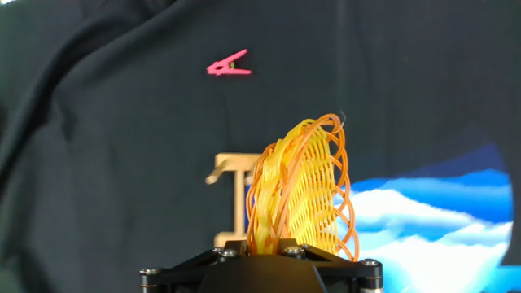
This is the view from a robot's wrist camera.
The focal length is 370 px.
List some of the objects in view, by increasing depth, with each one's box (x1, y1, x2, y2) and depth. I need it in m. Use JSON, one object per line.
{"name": "pink clothespin", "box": [207, 50, 252, 76], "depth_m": 0.478}
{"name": "light wooden stand", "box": [206, 153, 260, 247], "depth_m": 0.496}

